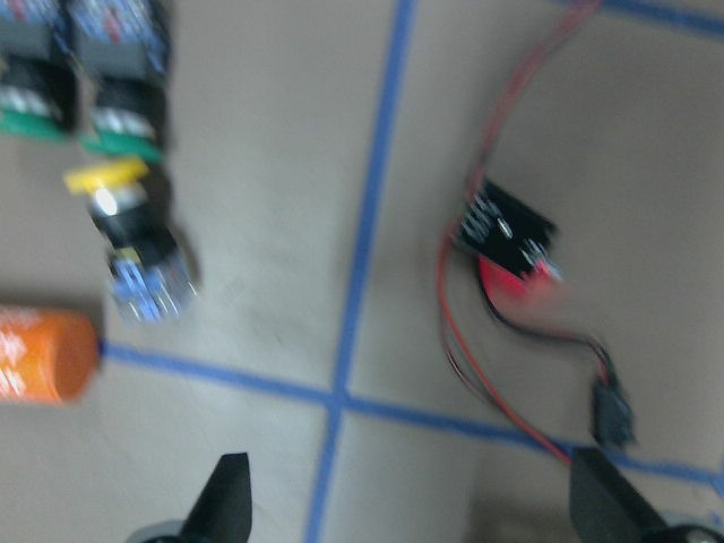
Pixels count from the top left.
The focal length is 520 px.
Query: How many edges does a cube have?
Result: A cube has twelve edges.
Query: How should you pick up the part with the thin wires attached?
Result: I should grip it gently by its solid body and avoid tugging on the wires.
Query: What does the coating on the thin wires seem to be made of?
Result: Flexible plastic or rubber
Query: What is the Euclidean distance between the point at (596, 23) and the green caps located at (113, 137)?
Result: Just about 10.7 in.
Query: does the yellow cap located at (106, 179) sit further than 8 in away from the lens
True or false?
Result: True
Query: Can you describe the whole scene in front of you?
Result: I'm looking down at a pale surface crossed by blue lines, with the dark tips of a gripper at the bottom edge. On the left are an orange cylinder and some dark-bodied parts with green or yellow ends, and on the right is a small dark part with red and black wires. The picture is rather blurry.
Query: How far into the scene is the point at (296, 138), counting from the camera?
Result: Approximately 11.8 in.
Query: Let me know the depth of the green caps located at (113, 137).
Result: The green caps located at (113, 137) sits about 11.1 in away.
